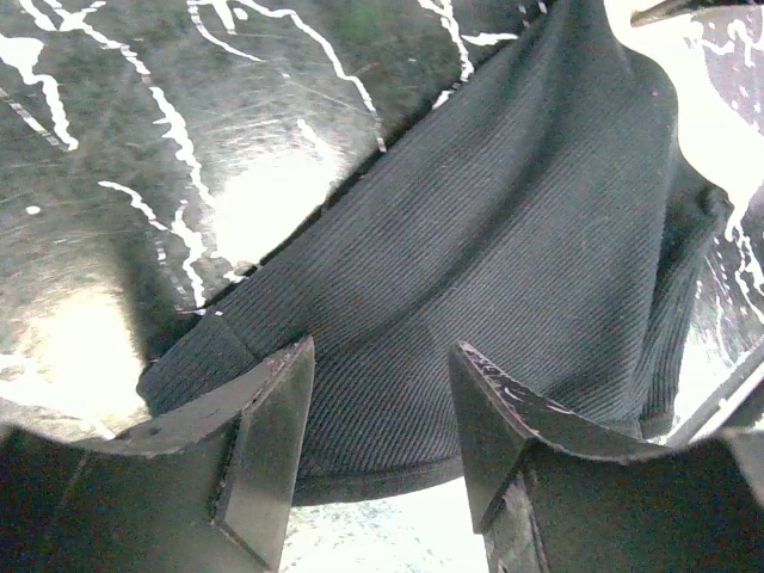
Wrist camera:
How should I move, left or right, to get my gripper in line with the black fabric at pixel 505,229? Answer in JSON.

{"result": "right"}

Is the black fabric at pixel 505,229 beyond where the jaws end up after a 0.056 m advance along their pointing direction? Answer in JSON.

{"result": false}

